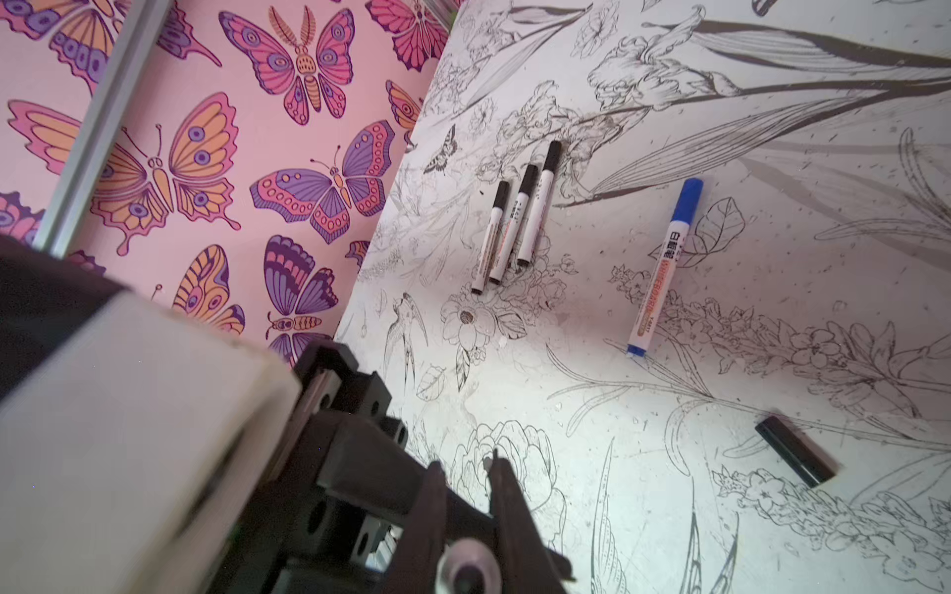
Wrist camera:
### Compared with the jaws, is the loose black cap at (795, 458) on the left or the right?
right

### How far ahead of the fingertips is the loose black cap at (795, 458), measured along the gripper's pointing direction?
That'd be 6.2 cm.

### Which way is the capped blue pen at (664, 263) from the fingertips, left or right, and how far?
Roughly 15.4 cm to the right for the capped blue pen at (664, 263).

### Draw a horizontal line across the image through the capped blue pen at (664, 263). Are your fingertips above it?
No.

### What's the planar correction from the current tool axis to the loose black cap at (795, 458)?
The sideways and vertical offset from the gripper's axis to the loose black cap at (795, 458) is 18.3 cm to the right and 7.4 cm down.

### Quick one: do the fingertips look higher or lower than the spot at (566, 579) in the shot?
In the shot, the fingertips appear higher than the spot at (566, 579).

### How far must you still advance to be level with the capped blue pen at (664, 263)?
Roughly 17.4 cm.

